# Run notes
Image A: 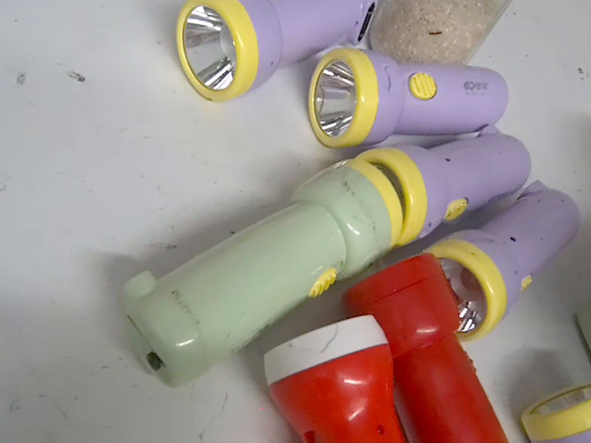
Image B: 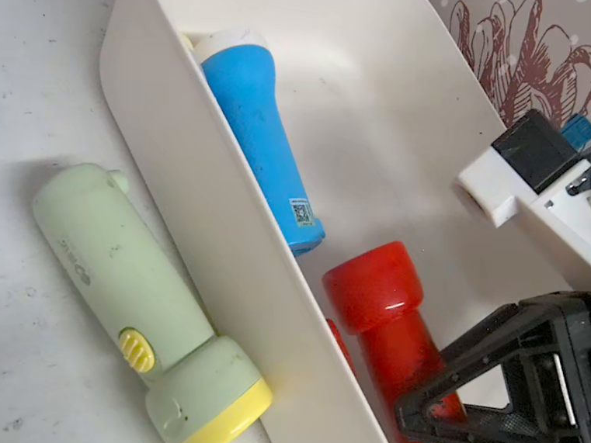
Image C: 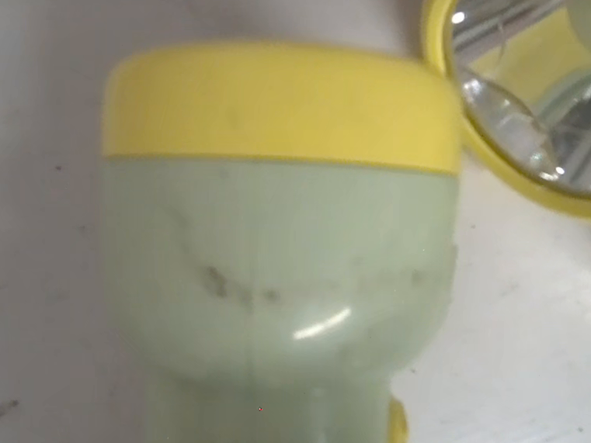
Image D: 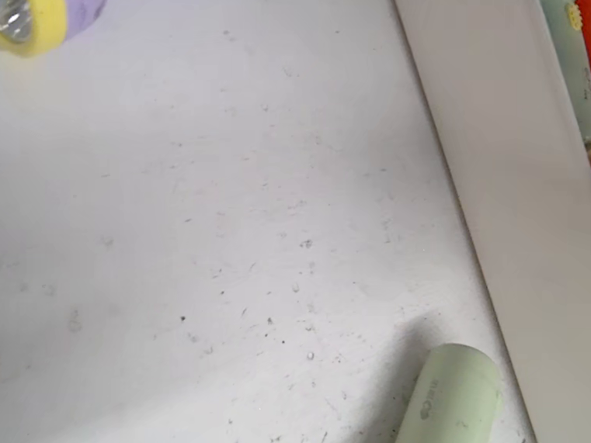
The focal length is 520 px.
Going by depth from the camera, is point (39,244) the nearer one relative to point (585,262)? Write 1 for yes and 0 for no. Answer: 1
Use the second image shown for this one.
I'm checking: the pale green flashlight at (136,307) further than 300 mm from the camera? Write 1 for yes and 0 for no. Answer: 0
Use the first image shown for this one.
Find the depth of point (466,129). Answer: 318 mm
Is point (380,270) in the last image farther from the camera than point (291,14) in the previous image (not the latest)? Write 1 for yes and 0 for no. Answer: 1
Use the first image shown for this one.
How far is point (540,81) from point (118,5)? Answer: 322 mm
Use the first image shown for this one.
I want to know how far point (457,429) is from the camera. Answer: 201 mm
